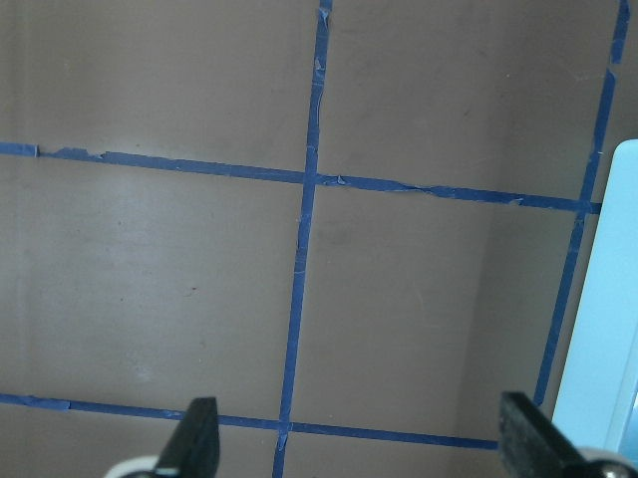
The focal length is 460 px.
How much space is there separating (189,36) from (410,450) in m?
0.43

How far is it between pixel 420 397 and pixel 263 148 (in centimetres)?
27.3

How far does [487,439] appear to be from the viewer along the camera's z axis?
447 mm

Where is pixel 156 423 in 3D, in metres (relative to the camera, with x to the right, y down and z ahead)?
(-0.164, 0.182, 0.445)

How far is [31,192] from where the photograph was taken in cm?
40.0

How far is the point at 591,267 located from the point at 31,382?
0.53m

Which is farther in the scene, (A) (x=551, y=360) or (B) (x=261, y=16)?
(A) (x=551, y=360)

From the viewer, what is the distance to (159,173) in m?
0.40

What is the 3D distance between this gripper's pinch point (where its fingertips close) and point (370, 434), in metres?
0.32

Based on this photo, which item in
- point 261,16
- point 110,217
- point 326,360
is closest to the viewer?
point 261,16

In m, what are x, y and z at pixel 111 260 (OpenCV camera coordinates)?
(-0.191, 0.022, 0.412)

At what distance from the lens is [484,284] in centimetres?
41.4

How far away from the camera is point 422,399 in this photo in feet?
1.44

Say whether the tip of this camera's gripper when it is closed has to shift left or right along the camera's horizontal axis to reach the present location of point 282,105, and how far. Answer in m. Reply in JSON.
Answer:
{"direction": "left", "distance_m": 0.046}

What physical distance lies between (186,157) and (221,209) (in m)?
0.05

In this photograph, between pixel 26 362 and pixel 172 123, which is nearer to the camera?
pixel 172 123

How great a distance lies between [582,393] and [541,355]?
0.156 feet

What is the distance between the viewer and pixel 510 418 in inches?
5.34

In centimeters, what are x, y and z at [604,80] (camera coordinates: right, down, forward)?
(23.0, -12.8, 37.7)

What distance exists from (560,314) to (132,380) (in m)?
0.40

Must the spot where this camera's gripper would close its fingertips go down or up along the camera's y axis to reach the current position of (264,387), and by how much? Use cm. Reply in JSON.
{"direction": "down", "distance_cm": 8.4}

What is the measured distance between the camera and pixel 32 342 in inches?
16.88

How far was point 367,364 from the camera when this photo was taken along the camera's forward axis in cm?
43.1

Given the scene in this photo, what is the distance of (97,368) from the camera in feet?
1.42

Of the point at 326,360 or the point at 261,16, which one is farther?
the point at 326,360

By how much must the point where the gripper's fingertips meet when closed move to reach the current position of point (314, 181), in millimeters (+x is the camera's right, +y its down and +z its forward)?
(-20, -107, 237)

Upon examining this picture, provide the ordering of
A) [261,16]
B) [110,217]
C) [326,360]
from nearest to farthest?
[261,16] → [110,217] → [326,360]
